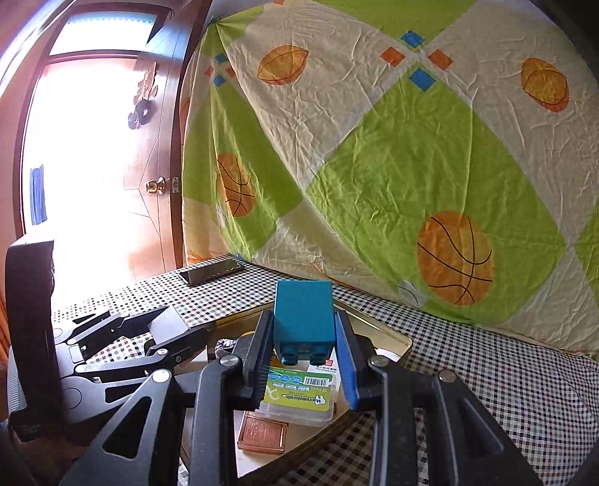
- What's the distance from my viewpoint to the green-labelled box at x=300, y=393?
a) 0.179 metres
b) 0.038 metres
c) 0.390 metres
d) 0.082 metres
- a)
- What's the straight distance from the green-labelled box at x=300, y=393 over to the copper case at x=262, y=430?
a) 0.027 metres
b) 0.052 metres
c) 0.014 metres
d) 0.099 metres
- b)
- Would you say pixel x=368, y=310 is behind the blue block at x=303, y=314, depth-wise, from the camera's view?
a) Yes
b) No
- a)
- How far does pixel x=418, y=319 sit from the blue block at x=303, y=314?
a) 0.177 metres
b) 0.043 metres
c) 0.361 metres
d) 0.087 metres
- c)
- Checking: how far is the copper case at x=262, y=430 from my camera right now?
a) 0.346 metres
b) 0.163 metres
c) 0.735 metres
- b)
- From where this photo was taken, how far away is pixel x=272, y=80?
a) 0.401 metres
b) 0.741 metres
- a)
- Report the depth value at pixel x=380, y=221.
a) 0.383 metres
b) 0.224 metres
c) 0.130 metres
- a)
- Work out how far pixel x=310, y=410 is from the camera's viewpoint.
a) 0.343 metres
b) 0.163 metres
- b)
